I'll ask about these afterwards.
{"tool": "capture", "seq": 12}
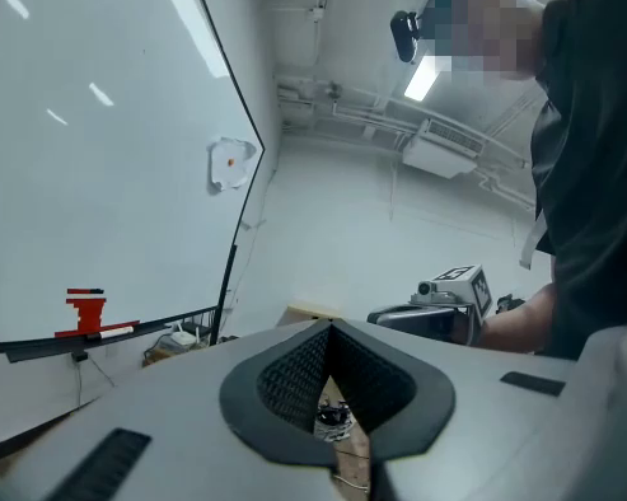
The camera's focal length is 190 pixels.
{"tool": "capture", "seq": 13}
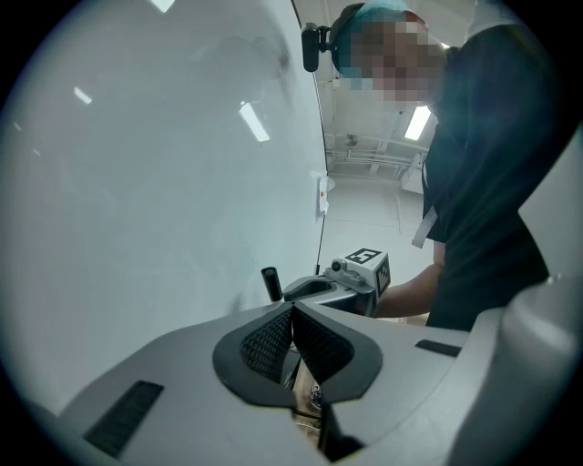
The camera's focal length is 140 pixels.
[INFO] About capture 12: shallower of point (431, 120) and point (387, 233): Point (431, 120)
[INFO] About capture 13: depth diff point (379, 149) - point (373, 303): 1.71 metres
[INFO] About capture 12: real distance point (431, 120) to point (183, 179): 2.52 metres
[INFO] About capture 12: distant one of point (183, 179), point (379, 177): Point (379, 177)
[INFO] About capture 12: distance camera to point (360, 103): 1.93 metres
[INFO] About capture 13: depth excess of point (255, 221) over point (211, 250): 0.06 metres
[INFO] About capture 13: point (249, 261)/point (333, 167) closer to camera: Point (249, 261)
